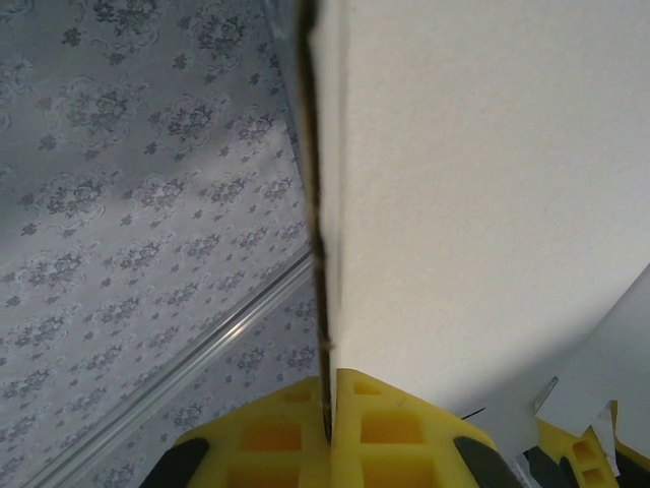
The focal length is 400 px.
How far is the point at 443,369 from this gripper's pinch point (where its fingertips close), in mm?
66

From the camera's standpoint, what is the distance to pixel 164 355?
0.630m

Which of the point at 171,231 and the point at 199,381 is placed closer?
the point at 171,231

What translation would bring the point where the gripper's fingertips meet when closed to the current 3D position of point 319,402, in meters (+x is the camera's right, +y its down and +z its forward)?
(-0.002, -0.005, -0.017)

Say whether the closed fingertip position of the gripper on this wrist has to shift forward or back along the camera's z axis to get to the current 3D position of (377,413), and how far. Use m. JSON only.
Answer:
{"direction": "back", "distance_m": 0.021}

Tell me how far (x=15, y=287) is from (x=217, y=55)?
0.297 metres

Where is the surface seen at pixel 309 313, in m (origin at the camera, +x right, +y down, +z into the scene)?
(-0.030, 0.121, 0.697)

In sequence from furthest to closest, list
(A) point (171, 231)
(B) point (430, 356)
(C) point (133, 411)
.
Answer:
(C) point (133, 411) → (A) point (171, 231) → (B) point (430, 356)

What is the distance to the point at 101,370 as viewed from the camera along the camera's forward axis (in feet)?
1.790

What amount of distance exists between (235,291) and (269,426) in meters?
0.605

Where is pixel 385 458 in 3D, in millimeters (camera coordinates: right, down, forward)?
(9, 32, 59)

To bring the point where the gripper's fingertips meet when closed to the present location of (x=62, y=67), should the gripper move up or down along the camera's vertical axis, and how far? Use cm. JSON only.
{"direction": "up", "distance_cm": 16.8}

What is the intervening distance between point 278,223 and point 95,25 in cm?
36.6

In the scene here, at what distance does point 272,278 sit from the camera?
70.5 cm

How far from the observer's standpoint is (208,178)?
46.3cm

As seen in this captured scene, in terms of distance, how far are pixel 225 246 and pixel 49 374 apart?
26.5 centimetres

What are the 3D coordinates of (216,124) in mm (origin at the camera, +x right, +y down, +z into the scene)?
(-117, -128, 423)

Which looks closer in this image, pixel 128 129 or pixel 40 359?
pixel 128 129

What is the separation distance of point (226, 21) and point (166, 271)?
30.8 centimetres

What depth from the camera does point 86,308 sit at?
458 millimetres

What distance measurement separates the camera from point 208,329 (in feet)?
2.196

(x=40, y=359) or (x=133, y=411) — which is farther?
(x=133, y=411)

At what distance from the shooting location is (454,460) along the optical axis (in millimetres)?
58

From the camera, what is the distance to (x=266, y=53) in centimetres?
40.8

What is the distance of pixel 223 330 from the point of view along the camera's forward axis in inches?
26.70

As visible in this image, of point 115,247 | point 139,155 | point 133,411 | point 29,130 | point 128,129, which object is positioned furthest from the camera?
point 133,411

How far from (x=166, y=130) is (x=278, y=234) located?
28.4cm
